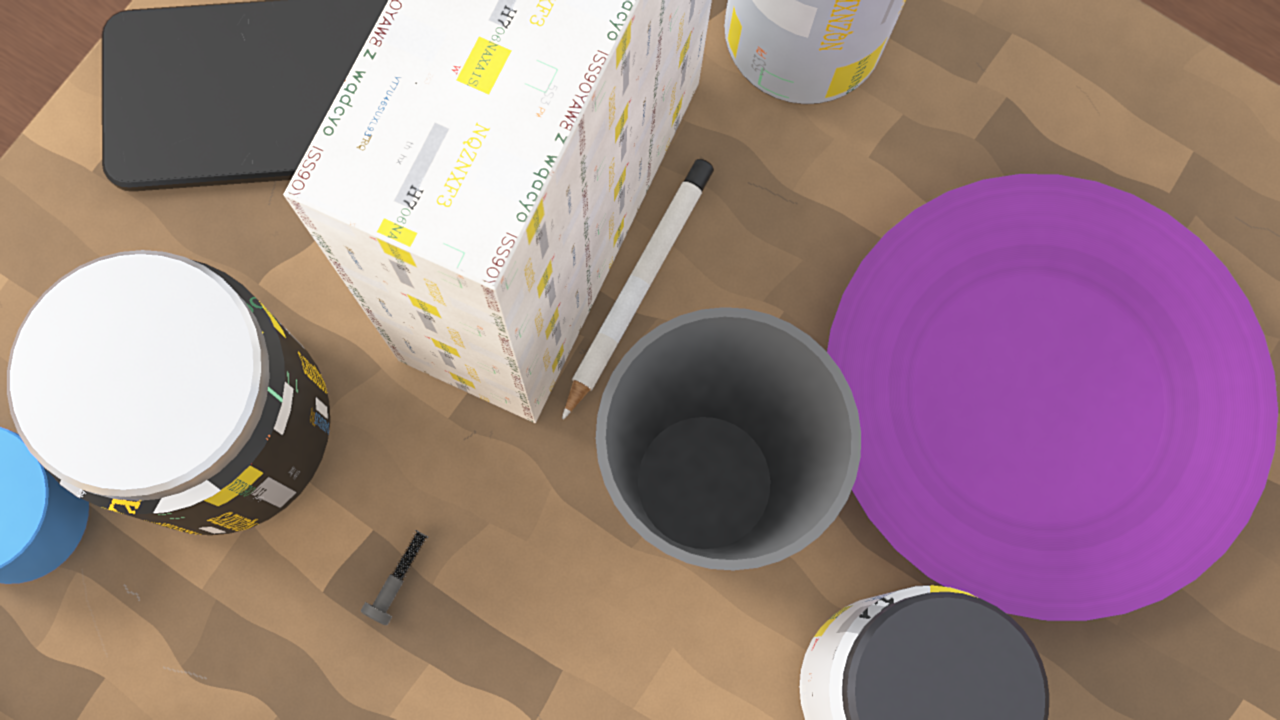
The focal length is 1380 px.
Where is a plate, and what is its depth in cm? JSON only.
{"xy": [1055, 396], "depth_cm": 53.8}
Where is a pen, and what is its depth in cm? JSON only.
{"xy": [639, 282], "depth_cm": 53.9}
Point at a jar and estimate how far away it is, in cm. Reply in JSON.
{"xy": [167, 394], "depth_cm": 43.1}
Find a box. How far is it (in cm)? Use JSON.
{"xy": [495, 174], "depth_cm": 34.9}
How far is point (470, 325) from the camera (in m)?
0.40
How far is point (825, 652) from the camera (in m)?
0.47
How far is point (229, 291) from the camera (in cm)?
43.9
